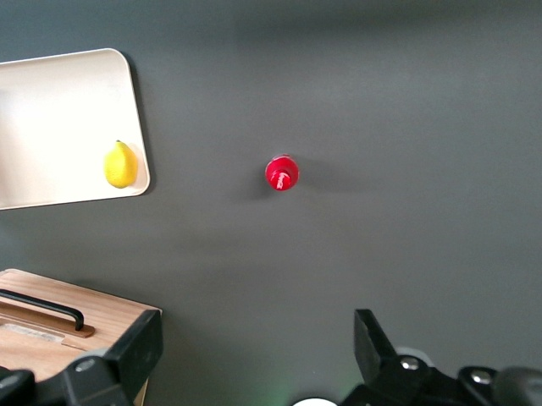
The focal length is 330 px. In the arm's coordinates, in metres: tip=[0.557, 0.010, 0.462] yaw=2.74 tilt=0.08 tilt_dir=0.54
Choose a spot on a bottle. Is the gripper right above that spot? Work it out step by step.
Bottle: at (281, 174)
Spot straight below the gripper: (282, 183)
Error right in the image ~ 0.003 m
Error up in the image ~ 0.031 m
Image right, in the arm's axes = (cos(yaw), sin(yaw)) = (cos(2.74), sin(2.74)) = (-0.920, 0.391)
Image up, in the arm's axes = (-sin(yaw), cos(yaw)) = (-0.391, -0.920)
Move = error right * image right + error up * image up = 0.003 * (-0.920, 0.391) + 0.031 * (-0.391, -0.920) = (-0.015, -0.027) m
Target = tip + move = (0.557, 0.010) + (-0.015, -0.027) = (0.542, -0.017) m
Distance to move = sqrt((-0.015)**2 + (-0.027)**2) = 0.031 m
Lined up (within 0.02 m)? 0.031 >= 0.02, so no
